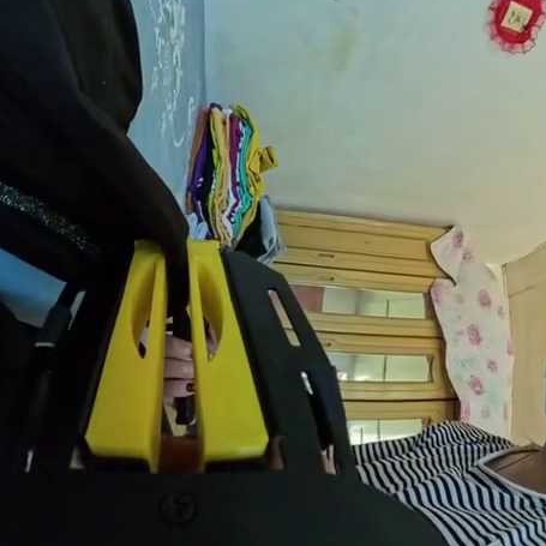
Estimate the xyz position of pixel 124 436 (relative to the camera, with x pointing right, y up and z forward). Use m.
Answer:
(-0.028, -0.034, 0.060)

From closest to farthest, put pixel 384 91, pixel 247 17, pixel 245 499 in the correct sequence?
pixel 245 499 → pixel 247 17 → pixel 384 91

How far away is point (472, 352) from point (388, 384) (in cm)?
59.4

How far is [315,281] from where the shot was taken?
1914mm

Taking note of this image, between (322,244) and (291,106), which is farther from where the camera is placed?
(322,244)

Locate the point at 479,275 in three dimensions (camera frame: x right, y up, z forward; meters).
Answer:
(1.410, -0.030, 2.131)

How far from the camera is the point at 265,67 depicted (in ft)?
3.531

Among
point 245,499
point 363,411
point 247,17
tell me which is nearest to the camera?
point 245,499

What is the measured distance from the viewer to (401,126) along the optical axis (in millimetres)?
1335

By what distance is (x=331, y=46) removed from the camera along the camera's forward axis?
98.5 cm

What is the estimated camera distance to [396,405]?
1833 mm

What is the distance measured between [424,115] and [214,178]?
3.066ft

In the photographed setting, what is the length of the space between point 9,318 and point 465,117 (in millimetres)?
1603

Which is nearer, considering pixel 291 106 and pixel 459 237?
pixel 291 106

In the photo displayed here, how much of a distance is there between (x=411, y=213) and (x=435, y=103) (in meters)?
0.885

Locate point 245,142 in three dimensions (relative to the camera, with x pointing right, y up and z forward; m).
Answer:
(-0.075, 0.414, 1.030)

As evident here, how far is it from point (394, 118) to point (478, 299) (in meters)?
1.383

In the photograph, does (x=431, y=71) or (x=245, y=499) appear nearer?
(x=245, y=499)

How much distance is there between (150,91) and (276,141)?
3.613 ft

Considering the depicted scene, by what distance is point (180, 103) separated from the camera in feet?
2.305

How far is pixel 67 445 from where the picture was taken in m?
0.054

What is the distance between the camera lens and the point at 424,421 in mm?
1839

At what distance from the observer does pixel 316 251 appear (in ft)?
6.419
